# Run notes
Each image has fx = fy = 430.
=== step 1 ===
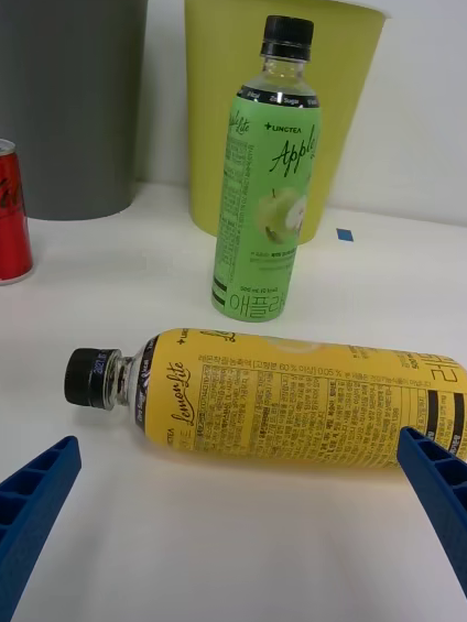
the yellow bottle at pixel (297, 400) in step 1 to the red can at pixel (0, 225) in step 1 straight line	268 mm
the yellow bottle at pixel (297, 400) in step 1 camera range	203 mm
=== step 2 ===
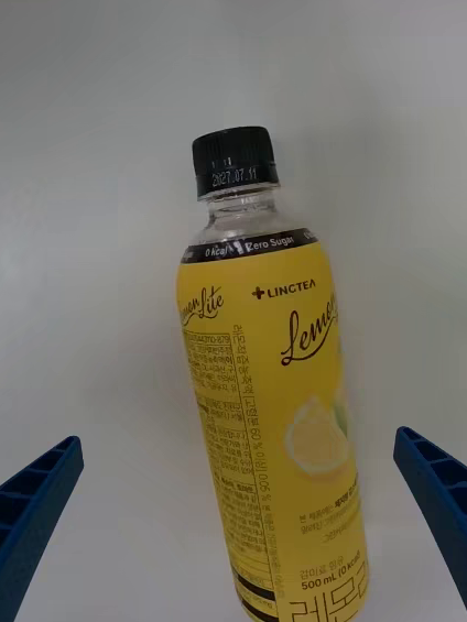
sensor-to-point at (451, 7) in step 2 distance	194 mm
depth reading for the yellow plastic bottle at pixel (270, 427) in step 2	155 mm
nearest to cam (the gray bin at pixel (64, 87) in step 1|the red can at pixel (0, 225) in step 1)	the red can
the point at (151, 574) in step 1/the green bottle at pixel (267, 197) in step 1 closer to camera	the point at (151, 574) in step 1
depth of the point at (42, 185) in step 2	194 mm
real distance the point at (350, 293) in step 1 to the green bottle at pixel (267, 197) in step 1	165 mm
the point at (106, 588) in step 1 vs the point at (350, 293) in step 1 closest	the point at (106, 588) in step 1
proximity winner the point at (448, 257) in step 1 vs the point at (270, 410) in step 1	the point at (270, 410) in step 1
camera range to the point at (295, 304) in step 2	148 mm
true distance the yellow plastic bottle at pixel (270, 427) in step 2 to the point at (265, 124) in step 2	133 mm
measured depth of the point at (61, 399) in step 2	213 mm
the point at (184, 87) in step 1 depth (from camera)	563 mm
